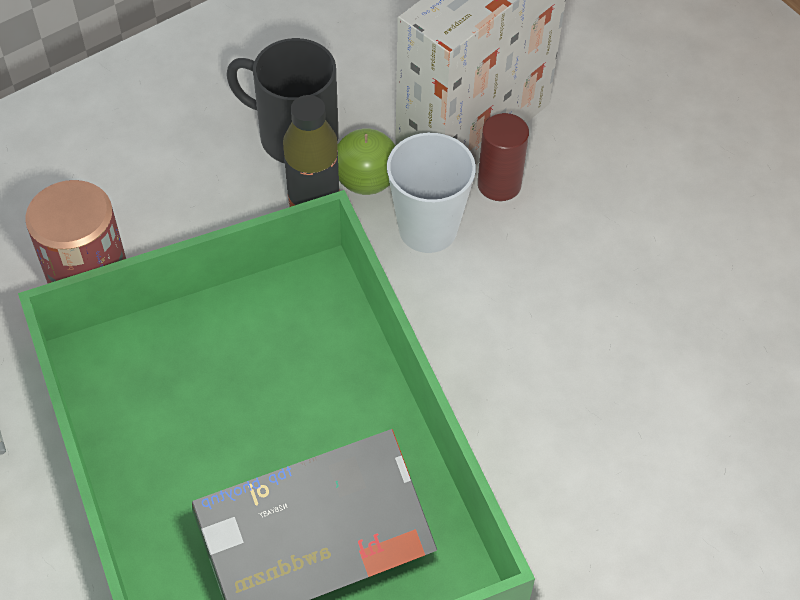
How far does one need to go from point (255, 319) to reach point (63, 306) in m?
0.170

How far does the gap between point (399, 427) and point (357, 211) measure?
0.785 ft

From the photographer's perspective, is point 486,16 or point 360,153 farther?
point 360,153

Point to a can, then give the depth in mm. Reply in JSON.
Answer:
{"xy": [73, 229], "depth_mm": 1151}

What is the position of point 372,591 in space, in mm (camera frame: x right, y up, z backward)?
(-22, -236, -1091)

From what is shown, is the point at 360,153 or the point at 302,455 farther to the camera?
the point at 360,153

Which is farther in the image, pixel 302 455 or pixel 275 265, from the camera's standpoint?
pixel 275 265

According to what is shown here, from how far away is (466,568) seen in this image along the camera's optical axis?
1102 millimetres

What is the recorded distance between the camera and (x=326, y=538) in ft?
3.400

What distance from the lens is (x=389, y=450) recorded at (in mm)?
1059

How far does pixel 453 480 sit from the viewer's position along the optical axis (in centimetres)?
114.4

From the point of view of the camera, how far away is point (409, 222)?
123.6cm

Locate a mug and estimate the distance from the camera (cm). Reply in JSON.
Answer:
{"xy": [290, 79], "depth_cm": 133.7}

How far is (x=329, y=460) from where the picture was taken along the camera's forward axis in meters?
1.050

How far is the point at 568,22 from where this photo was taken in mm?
1444

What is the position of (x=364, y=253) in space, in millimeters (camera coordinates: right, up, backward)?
(-31, 41, -1190)

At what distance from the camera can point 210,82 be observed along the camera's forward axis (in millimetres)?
1390

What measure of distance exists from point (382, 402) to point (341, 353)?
0.204 ft

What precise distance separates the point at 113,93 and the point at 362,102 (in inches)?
10.04
